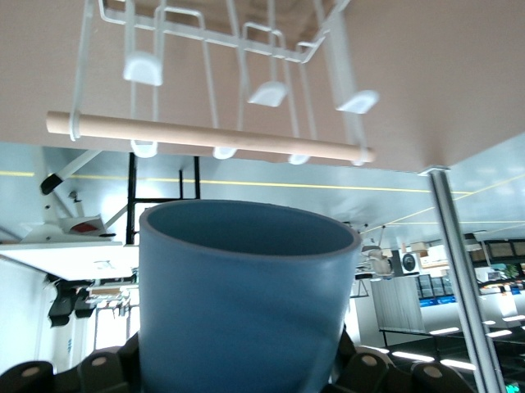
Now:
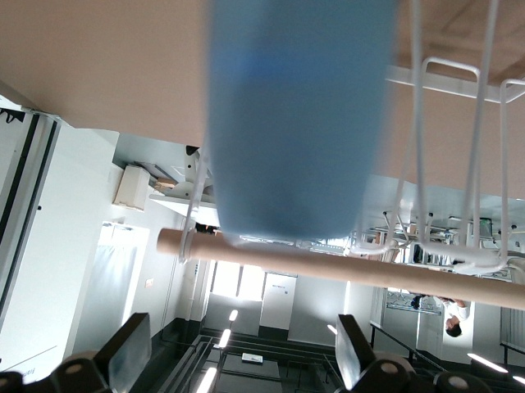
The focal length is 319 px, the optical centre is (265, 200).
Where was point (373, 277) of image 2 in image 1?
[226, 139]
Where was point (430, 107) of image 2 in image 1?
[261, 75]
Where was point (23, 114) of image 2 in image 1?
out of view
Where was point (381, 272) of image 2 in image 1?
[231, 135]
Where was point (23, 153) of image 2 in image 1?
out of view
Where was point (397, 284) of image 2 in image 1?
[243, 143]
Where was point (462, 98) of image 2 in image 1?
[279, 65]
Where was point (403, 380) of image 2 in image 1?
on the gripper
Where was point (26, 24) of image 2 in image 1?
out of view
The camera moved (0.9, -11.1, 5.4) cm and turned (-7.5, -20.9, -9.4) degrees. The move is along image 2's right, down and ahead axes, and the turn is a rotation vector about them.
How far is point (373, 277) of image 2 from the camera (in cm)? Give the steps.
In image 1: (226, 139)
Lens distortion: small
With the camera's turn undone = (226, 139) rotated by (7.5, 20.9, 9.4) degrees = (360, 96)
Disparity in y = 96 - 277 = -181 px
Pixels from centre = 96 - 200 = -104 px
Depth = (focal length * move down - pixels from centre * move ahead) / disparity = (319 * (-11.1) - (-104) * 5.4) / (-181) = (-3540.9 - (-561.6)) / (-181) = -2979.3 / (-181) = 16.5 cm
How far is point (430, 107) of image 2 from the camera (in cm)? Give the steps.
In image 1: (261, 75)
Lens distortion: small
With the camera's turn undone = (261, 75) rotated by (7.5, 20.9, 9.4) degrees = (414, 23)
Disparity in y = 23 - 107 = -84 px
Pixels from centre = 23 - 200 = -177 px
Depth = (focal length * move down - pixels from centre * move ahead) / disparity = (319 * (-11.1) - (-177) * 5.4) / (-84) = (-3540.9 - (-955.8)) / (-84) = -2585.1 / (-84) = 30.8 cm
